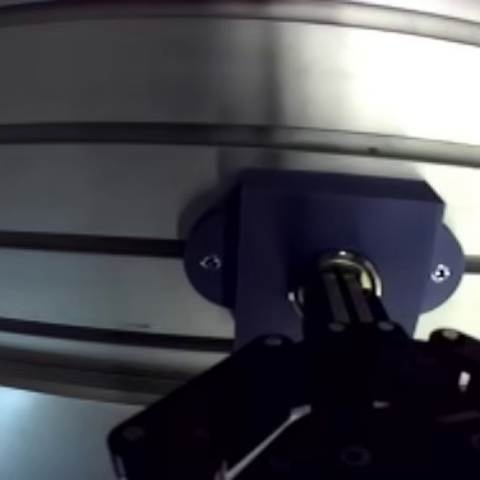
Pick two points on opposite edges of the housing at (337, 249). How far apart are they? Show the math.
Physical size ≈ 11.2 cm
Edges: (184, 263), (454, 239)
Size in pixels = sqrt((454 - 184)^2 + (263 - 239)^2) = 271 px
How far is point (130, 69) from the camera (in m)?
0.173
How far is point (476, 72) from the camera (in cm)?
16.8
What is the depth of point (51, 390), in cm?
23.3
